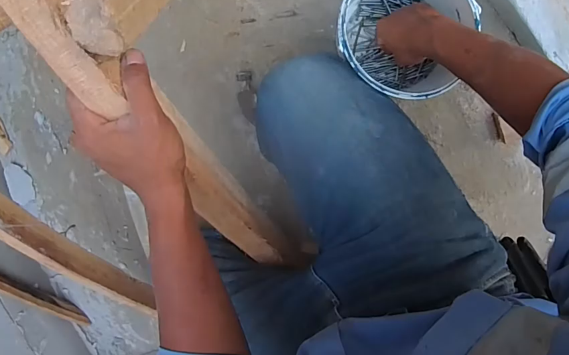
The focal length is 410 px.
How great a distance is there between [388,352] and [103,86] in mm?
345

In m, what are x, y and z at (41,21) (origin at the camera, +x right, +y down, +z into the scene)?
(-0.179, -0.103, 0.244)

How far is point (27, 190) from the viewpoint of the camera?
877 millimetres

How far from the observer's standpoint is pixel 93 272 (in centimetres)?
66.1

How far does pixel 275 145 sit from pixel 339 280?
7.34 inches

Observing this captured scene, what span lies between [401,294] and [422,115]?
1.191ft

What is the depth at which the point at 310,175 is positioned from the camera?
488mm

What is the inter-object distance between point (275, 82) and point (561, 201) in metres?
0.36

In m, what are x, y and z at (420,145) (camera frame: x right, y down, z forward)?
(0.163, -0.037, 0.477)

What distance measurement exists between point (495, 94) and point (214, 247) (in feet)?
1.52

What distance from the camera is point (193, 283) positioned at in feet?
1.15

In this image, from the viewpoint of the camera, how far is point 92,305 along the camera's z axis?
3.231 ft

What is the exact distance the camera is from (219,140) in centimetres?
76.3

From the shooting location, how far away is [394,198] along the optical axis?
446 millimetres

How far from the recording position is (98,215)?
880mm

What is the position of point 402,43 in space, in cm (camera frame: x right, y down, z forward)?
(14.9, -16.9, 48.6)

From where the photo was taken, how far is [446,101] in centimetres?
67.6
